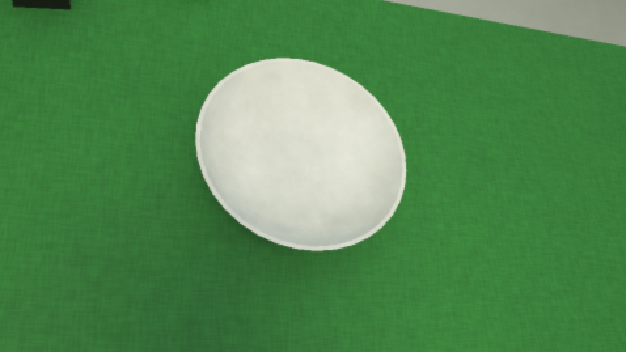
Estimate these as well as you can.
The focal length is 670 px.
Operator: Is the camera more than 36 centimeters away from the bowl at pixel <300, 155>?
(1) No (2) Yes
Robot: 2
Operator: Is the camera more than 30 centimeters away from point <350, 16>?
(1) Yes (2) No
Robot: 1
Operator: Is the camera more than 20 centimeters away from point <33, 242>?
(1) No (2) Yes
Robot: 2
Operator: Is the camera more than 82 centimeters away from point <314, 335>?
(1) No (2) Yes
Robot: 1
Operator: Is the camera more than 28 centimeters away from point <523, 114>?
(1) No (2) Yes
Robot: 2
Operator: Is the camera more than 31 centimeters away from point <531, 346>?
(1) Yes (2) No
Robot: 1
